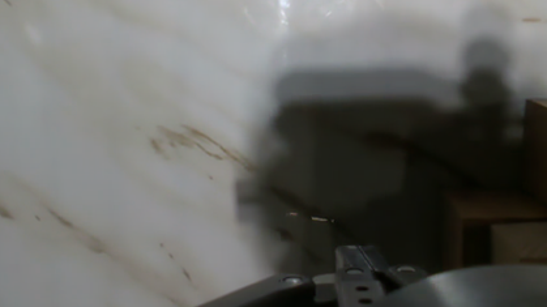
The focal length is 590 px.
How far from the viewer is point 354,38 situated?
0.38 metres

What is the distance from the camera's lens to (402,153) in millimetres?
395

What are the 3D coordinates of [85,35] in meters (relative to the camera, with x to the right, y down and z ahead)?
(-0.125, -0.078, 0.387)

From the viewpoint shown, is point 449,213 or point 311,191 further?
point 311,191

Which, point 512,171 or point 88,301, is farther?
point 88,301

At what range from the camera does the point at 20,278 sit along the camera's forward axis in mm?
429

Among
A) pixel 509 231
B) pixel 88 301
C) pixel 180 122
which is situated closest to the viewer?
pixel 509 231

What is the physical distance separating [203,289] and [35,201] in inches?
5.24

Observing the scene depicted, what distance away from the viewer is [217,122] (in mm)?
396

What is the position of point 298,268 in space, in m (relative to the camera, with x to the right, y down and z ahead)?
(0.017, 0.080, 0.417)

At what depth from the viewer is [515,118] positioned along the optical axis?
0.39 meters

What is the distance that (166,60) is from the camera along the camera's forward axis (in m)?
0.39

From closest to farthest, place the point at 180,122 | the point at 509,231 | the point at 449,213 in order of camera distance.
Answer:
the point at 509,231, the point at 449,213, the point at 180,122

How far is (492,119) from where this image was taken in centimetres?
38.7

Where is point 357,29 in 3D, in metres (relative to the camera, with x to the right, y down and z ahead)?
(0.054, -0.080, 0.378)

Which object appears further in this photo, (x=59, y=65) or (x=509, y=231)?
(x=59, y=65)

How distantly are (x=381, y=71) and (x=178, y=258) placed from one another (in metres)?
0.19

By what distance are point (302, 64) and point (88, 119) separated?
150 mm

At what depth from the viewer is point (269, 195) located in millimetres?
406

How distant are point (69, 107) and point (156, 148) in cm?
6.5

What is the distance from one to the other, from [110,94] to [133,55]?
0.03m

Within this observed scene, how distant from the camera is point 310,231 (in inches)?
16.18

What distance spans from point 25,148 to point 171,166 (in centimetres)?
10.3
